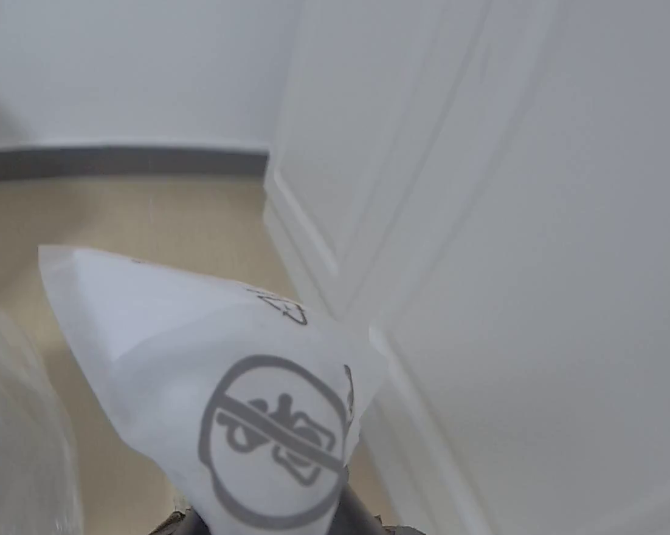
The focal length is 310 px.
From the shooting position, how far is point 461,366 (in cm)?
27.3

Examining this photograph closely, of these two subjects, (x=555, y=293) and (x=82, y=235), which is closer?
(x=555, y=293)

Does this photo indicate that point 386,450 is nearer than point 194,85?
Yes

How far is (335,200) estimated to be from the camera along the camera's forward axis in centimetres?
44.1

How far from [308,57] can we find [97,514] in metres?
0.702

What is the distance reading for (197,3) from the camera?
0.518 m

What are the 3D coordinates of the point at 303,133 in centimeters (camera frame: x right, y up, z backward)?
(-4.8, 22.7, -51.1)

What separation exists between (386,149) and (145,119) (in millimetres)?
623

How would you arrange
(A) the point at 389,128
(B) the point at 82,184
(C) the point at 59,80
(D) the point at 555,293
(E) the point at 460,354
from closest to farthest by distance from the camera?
(D) the point at 555,293 < (E) the point at 460,354 < (A) the point at 389,128 < (C) the point at 59,80 < (B) the point at 82,184

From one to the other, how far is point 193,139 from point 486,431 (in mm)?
830

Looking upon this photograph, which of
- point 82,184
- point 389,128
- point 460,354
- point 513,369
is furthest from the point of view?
point 82,184

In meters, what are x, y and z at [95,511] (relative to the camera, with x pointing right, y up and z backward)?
(-0.248, -0.268, -0.219)

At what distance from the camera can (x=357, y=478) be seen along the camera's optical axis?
0.370 metres

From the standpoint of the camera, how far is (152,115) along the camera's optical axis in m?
0.632

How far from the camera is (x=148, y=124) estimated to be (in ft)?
2.103

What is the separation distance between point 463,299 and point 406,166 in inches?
5.68

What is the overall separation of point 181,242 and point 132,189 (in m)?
0.245

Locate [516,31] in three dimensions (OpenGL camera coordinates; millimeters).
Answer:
(148, 181, -200)

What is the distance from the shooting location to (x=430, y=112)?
28.7 cm

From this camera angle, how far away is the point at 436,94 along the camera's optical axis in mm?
277

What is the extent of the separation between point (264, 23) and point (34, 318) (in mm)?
766

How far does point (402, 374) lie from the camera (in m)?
0.338

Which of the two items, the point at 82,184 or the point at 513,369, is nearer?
the point at 513,369
